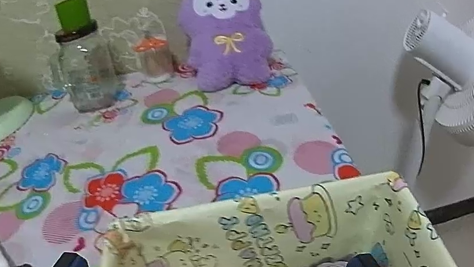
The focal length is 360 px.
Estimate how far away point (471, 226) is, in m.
1.093
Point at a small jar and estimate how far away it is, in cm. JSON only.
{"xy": [153, 54], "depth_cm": 58.5}
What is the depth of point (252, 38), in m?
0.543
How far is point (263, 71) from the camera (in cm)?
55.9
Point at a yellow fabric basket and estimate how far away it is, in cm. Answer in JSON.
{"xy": [277, 222], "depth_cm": 22.9}
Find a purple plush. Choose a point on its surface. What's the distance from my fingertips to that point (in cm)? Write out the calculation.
Where the fingertips would meet: at (219, 259), depth ≈ 12.9 cm
Purple plush: at (228, 25), depth ≈ 53.5 cm
Forward = object depth - fingertip depth = 53.5 - 12.9 = 40.6 cm
Right of the fingertips ≈ 1.9 cm
Down from the fingertips ≈ -25.0 cm
Total distance = √(forward² + right² + down²) = √(40.6² + 1.9² + (-25.0)²) = 47.7 cm
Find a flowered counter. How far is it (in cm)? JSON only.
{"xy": [161, 135], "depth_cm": 48.5}
